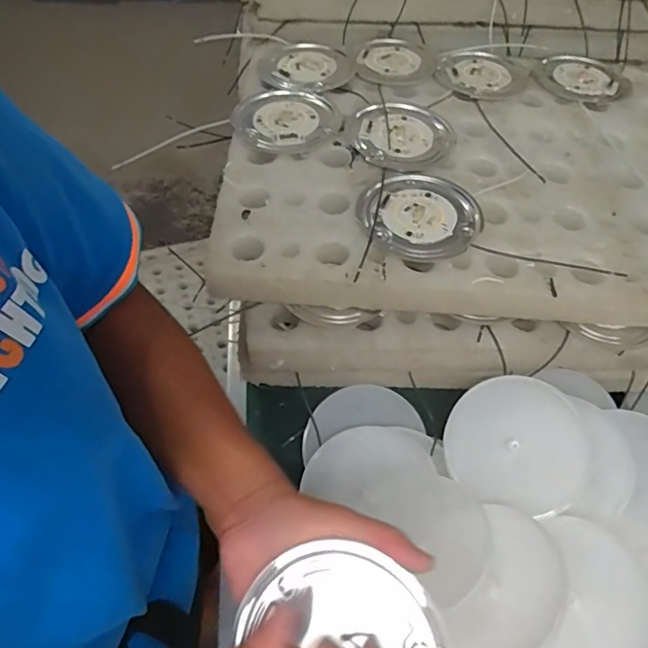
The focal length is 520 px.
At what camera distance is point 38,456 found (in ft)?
0.667

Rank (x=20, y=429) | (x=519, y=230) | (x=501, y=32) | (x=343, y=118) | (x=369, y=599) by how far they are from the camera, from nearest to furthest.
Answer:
(x=20, y=429)
(x=369, y=599)
(x=519, y=230)
(x=343, y=118)
(x=501, y=32)

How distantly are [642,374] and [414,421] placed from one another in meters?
0.218

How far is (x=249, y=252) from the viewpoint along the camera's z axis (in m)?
0.424

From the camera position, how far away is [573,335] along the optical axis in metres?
0.438

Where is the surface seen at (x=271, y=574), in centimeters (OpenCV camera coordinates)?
(-2.9, 13.7, 28.5)

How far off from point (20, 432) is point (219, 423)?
148 mm

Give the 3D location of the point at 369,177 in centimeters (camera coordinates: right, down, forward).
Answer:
(4.2, -13.4, 47.7)

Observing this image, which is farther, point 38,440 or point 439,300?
point 439,300

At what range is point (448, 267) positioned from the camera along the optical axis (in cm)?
42.0

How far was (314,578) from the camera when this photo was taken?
0.275 meters

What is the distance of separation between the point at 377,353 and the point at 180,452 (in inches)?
6.87

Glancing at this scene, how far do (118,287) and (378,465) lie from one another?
248 mm

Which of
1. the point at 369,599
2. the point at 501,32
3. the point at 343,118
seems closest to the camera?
the point at 369,599

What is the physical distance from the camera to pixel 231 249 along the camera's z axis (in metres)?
0.423

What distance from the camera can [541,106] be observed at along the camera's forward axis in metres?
0.565

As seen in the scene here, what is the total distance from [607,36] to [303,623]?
29.08 inches

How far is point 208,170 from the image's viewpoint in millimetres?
1869

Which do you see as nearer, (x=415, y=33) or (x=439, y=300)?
(x=439, y=300)

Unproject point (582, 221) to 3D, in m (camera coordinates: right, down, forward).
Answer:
(0.228, -0.090, 0.458)

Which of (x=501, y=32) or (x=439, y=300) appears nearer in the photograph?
(x=439, y=300)

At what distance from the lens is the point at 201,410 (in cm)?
34.0

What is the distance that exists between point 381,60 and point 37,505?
1.851ft
